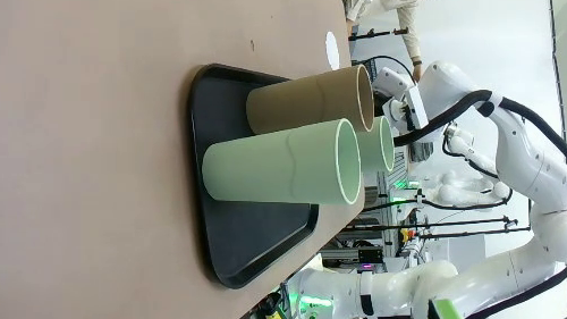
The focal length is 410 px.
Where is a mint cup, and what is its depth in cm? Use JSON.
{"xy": [307, 164], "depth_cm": 38.5}
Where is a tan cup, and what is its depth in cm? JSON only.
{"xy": [338, 93], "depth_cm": 48.4}
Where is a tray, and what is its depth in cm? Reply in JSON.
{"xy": [245, 235], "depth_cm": 50.8}
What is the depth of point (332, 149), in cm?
37.7
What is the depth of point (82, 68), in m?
0.28
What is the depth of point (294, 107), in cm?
50.8
